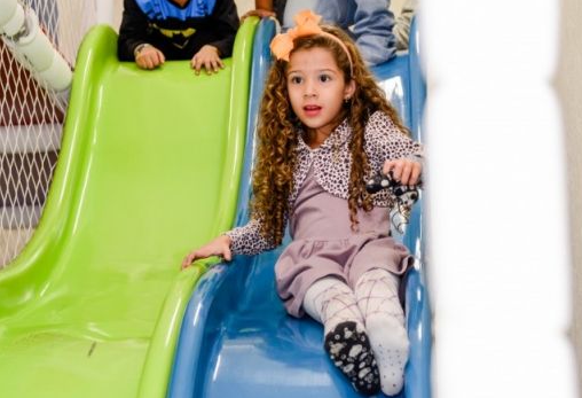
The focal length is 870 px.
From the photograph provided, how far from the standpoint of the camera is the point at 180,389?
1.04 m

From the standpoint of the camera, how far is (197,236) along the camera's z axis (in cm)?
151

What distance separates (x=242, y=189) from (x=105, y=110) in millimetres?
384

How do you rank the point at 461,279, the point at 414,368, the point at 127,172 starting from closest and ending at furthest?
the point at 461,279
the point at 414,368
the point at 127,172

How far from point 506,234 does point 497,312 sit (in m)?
0.03

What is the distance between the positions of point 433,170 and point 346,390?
0.78 meters

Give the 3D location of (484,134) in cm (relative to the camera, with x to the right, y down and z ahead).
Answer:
(7, -2, 30)

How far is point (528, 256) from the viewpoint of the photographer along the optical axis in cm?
30

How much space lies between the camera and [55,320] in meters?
1.32

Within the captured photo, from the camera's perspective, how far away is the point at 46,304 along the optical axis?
1.38 m

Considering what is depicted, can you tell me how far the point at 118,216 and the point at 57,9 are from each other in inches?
25.0

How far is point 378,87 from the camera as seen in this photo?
1.36 meters

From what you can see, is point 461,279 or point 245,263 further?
point 245,263

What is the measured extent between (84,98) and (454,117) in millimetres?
1470

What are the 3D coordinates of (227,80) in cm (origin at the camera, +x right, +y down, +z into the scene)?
(-12, -23, 171)

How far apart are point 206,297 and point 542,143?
866 millimetres

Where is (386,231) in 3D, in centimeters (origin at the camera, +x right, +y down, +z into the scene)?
(14, 5, 127)

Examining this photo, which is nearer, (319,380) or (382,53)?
(319,380)

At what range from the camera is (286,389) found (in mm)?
1064

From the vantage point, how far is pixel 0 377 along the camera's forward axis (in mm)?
1171

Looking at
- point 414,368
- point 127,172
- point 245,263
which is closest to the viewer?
point 414,368

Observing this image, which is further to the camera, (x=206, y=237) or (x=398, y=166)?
(x=206, y=237)

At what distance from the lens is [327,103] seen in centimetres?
133
